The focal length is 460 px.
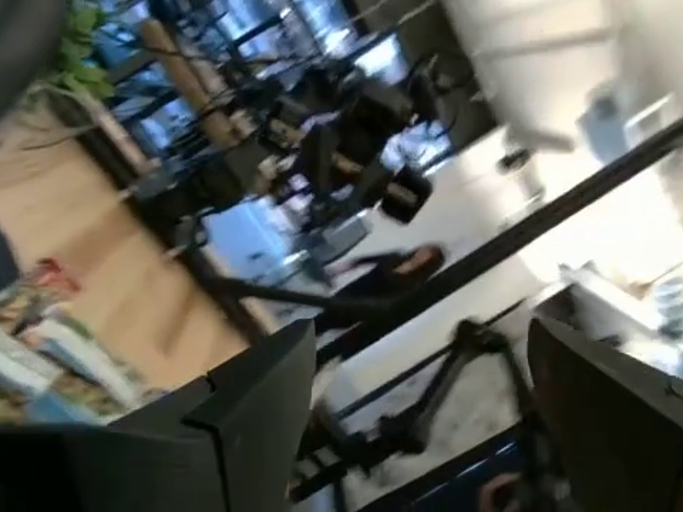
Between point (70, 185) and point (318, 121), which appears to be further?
point (70, 185)

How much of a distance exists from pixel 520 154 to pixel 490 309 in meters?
1.32

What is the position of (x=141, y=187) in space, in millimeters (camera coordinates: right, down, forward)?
(-301, -105, 729)

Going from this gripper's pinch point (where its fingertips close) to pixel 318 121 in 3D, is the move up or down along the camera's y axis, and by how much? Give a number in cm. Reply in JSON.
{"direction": "up", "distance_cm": 15.3}

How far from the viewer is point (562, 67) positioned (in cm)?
280.0

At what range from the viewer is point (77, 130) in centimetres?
68.3

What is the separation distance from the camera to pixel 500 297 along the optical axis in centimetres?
354.9

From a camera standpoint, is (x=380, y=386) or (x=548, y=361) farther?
(x=380, y=386)

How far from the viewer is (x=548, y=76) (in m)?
2.96

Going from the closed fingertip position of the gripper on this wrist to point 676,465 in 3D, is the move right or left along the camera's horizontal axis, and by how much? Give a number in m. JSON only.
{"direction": "right", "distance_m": 0.023}

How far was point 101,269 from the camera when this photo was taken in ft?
1.79

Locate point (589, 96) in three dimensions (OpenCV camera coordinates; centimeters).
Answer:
(144.6, -93.4, 256.0)

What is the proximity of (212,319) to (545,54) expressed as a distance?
3.00 m

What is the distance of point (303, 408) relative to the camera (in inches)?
3.70

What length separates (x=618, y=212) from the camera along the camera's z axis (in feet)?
10.11

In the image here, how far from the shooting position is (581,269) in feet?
10.77

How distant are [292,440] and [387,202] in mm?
438

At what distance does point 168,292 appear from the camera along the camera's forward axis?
66.0 centimetres

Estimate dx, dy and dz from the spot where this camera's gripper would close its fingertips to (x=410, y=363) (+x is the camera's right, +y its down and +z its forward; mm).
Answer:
(523, 818, 3450)

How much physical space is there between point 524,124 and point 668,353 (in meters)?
1.97

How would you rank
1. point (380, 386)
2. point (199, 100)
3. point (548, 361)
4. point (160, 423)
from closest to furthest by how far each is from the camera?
point (160, 423)
point (548, 361)
point (199, 100)
point (380, 386)

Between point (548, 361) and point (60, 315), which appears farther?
point (60, 315)

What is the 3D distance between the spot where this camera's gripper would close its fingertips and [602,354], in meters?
0.04

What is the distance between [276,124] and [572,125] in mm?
3075

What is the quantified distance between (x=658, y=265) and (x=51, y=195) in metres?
3.35

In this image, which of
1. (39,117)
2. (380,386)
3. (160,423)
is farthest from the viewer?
(380,386)

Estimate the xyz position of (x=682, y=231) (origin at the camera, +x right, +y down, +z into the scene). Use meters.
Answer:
(2.130, -0.157, 2.682)
